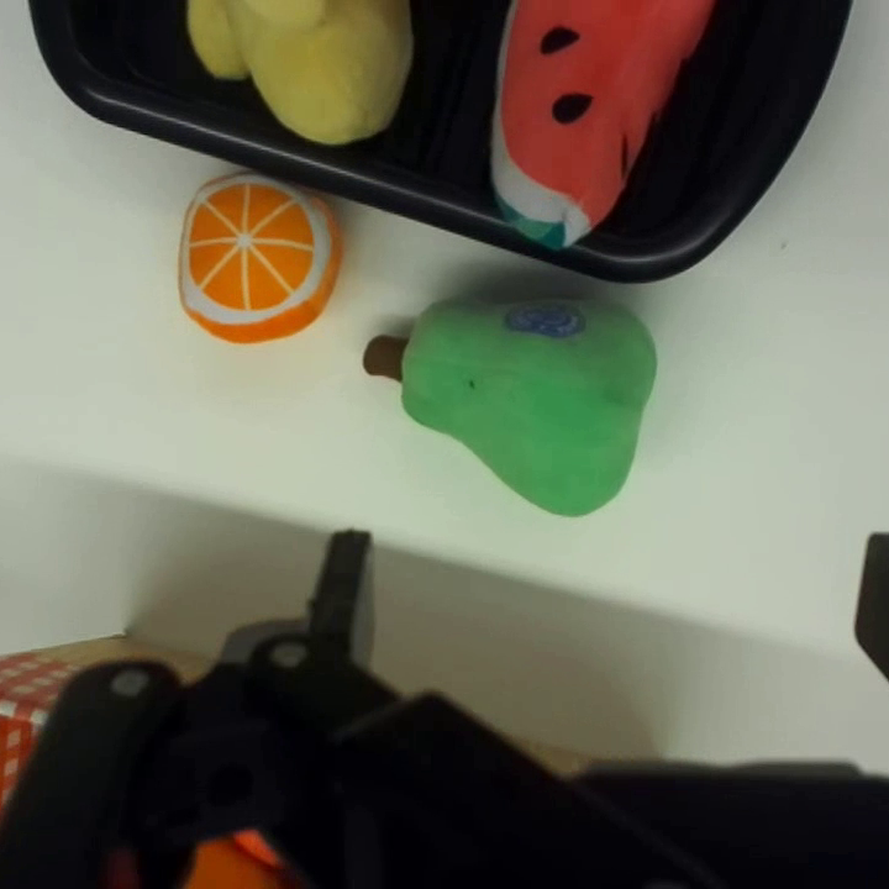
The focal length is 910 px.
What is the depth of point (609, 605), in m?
0.336
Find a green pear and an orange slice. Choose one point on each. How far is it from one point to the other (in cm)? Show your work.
Green pear: pixel (545, 394), depth ~ 26.7 cm
Orange slice: pixel (253, 261), depth ~ 28.9 cm
Gap across the image ~ 10.1 cm
Depth gap = 28.9 - 26.7 = 2.2 cm
Straight-line distance = sqrt(gap across the image**2 + depth gap**2) = sqrt(10.1**2 + 2.2**2) = 10.3 cm
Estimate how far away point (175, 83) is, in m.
0.316
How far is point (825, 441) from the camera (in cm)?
31.5
